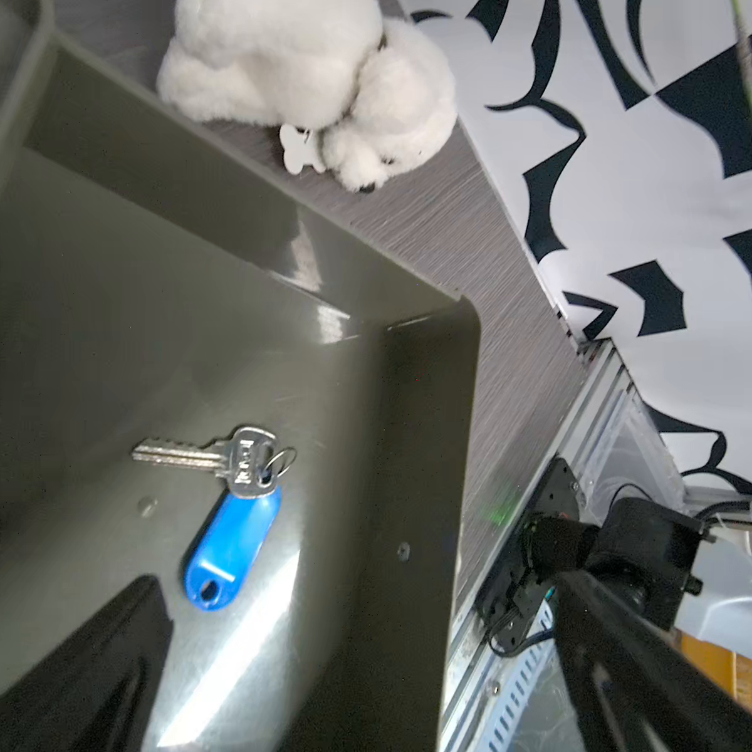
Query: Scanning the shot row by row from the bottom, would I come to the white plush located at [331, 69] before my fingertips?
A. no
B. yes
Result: A.
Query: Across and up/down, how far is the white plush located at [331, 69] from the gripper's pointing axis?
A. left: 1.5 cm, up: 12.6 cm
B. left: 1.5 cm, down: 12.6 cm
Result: A.
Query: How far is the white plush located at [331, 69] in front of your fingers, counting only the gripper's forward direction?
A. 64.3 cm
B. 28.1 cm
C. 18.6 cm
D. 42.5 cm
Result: B.
